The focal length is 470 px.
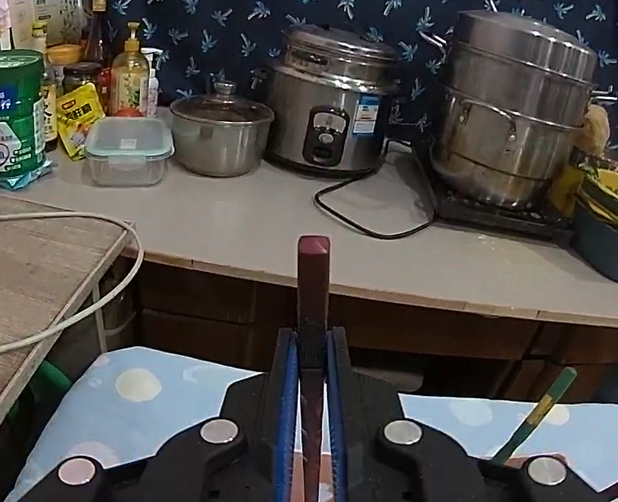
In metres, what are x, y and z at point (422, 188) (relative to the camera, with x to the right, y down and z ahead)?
(0.227, -0.122, 0.902)

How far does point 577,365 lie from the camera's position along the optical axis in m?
0.807

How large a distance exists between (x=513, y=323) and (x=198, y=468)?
77.6 centimetres

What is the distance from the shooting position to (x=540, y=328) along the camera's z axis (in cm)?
76.7

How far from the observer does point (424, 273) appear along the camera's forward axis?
2.078ft

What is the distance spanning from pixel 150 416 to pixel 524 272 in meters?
0.574

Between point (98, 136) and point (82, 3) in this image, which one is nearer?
point (98, 136)

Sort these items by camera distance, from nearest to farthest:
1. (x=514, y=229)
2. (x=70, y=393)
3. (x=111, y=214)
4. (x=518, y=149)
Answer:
(x=70, y=393)
(x=111, y=214)
(x=518, y=149)
(x=514, y=229)

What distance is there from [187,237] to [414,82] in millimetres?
688

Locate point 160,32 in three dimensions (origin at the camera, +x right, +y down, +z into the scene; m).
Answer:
(-0.368, -0.530, 1.013)

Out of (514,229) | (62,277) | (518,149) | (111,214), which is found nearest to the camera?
(62,277)

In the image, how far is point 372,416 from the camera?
0.284ft

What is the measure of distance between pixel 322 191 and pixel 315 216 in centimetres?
8.5

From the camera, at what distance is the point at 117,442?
1.207 ft

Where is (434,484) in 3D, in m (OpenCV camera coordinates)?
(0.019, 0.036, 0.064)

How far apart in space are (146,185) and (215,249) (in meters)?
0.211

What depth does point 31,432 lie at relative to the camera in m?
0.540

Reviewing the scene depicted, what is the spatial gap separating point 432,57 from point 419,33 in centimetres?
6.4

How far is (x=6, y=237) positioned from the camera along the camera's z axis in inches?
19.18

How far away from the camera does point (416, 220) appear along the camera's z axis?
0.776 m

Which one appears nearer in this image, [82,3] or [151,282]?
[151,282]

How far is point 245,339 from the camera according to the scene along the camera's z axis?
80.5 centimetres

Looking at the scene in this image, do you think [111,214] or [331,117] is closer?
[111,214]
